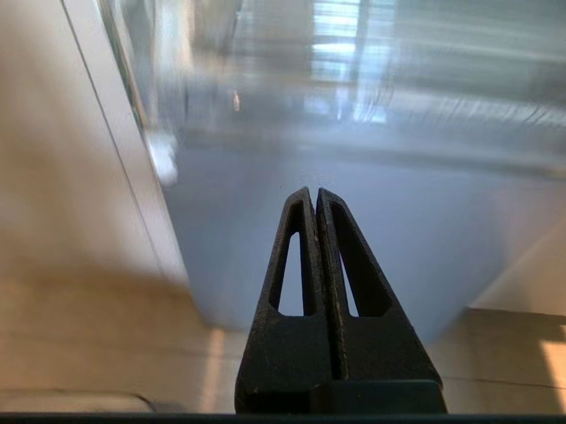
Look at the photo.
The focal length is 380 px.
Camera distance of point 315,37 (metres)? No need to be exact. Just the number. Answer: 0.44
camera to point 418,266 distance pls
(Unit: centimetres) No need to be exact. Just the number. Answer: 70
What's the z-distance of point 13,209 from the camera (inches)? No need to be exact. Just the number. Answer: 30
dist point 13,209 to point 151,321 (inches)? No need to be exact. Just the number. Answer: 17
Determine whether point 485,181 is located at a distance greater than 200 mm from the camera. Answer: Yes.
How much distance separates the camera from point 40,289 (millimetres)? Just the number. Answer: 1055
